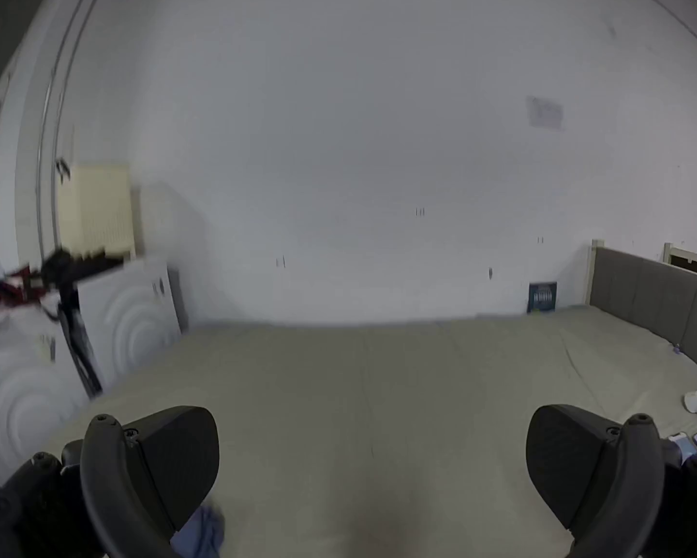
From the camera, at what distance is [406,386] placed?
0.82 metres

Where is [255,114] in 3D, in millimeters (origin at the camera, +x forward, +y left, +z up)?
(1154, 473, 798)

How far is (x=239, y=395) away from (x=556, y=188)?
5.409ft

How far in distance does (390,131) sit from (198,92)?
3.581 feet

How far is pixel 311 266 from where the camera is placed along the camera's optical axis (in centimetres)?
122.9

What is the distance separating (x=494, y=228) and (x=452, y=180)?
291mm

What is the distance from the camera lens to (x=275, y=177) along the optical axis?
1193 mm

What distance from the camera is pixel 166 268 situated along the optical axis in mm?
1240

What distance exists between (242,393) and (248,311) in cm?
52.0

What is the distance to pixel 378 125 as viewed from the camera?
111.3 cm

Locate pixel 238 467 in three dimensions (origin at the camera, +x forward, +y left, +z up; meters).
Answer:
(0.505, 0.261, -0.427)

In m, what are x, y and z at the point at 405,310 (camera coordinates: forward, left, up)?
(1.212, -0.256, -0.145)

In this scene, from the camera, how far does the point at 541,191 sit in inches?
42.14

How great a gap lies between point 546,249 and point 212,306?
1.70m

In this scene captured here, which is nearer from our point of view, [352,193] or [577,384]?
[577,384]

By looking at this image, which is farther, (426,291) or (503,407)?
(426,291)

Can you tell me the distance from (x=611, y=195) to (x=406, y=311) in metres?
1.37

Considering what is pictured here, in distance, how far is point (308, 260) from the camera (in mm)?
1227

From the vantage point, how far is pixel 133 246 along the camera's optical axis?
1.24 metres

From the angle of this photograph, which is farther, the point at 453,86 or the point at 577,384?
the point at 453,86

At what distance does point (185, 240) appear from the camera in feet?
4.21
